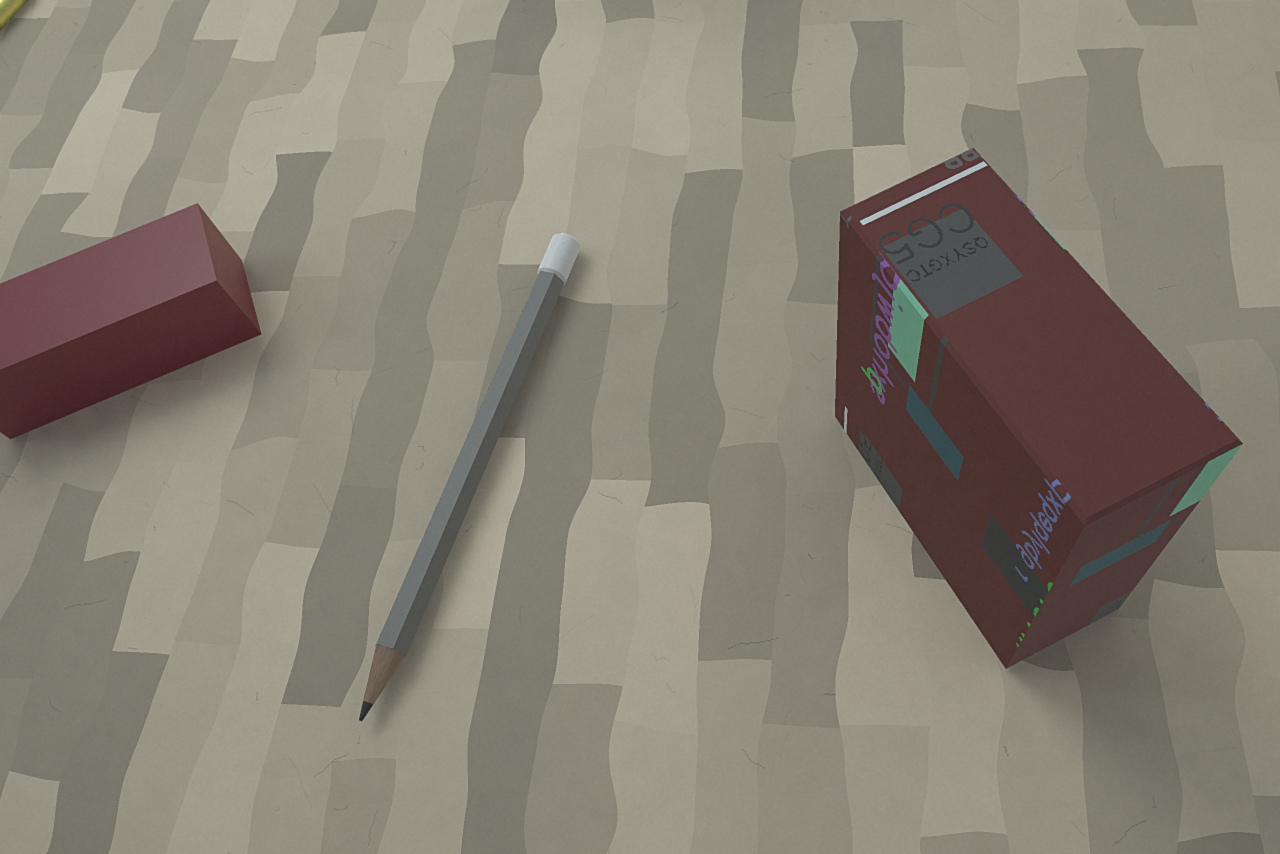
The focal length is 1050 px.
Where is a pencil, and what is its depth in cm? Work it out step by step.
Pixel: (468, 469)
Edge pixels: (360, 720), (570, 235)
Size in the image = sqrt((570 - 360)^2 + (720 - 235)^2) = 529 px
Real size: about 13.9 cm
Distance from the camera = focal length * real size / size in the image = 1050 * 13.9 / 529 = 27.6 cm
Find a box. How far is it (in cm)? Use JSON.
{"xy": [1011, 406], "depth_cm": 17.1}
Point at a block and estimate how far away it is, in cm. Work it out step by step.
Pixel: (118, 317)
Edge pixels: (81, 250), (137, 385)
Size in the image = sqrt((137 - 81)^2 + (385 - 250)^2) = 146 px
Real size: about 4.0 cm
Distance from the camera = focal length * real size / size in the image = 1050 * 4.0 / 146 = 28.8 cm
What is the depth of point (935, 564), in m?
0.241
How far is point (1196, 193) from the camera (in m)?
0.280
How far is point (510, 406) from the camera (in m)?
0.275
